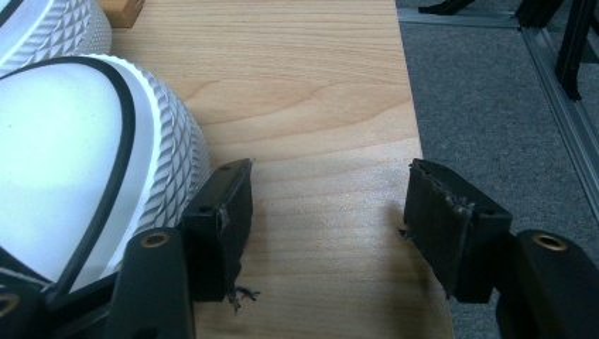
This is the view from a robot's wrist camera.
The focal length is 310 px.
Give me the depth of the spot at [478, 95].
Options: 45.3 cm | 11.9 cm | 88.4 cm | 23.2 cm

88.4 cm

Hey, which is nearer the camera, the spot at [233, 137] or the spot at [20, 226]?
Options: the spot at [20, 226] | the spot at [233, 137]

the spot at [20, 226]

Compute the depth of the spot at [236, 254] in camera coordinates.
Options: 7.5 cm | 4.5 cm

7.5 cm

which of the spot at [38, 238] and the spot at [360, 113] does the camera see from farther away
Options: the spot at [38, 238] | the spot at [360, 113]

the spot at [360, 113]

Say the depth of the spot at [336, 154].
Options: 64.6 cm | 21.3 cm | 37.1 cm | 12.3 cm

12.3 cm

